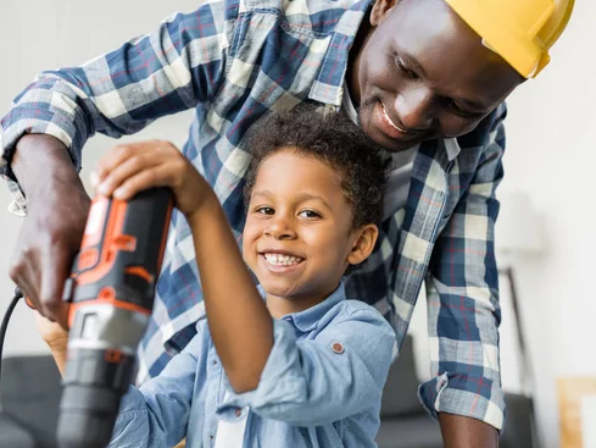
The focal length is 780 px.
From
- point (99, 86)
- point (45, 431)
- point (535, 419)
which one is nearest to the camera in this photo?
point (99, 86)

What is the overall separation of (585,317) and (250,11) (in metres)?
2.95

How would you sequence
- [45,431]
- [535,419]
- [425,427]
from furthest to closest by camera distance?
[535,419] → [425,427] → [45,431]

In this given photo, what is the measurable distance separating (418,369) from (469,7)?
10.8 feet

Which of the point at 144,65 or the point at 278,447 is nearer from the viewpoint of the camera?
the point at 278,447

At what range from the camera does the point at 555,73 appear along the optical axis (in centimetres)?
392

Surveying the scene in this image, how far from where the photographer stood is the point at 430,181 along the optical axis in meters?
1.28

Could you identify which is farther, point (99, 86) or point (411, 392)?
point (411, 392)

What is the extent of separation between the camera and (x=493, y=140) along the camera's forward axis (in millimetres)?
1340

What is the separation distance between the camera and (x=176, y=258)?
4.51 ft

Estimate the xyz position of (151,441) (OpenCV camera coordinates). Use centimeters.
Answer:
(-19, 28, 99)

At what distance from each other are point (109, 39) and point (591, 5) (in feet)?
7.33

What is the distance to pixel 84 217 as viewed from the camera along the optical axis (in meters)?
0.72

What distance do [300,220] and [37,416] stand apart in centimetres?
211

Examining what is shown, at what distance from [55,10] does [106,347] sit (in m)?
2.97

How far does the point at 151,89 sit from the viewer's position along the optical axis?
116 centimetres

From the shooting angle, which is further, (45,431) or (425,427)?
(425,427)

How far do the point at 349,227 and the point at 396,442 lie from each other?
2.10 metres

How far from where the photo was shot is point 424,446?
3063 millimetres

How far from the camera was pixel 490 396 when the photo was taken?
1243 millimetres

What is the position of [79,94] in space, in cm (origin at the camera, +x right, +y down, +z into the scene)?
(-31, -18, 109)

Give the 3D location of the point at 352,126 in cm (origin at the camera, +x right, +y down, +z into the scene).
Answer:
(9, -16, 124)

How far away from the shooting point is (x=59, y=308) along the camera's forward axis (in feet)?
2.18
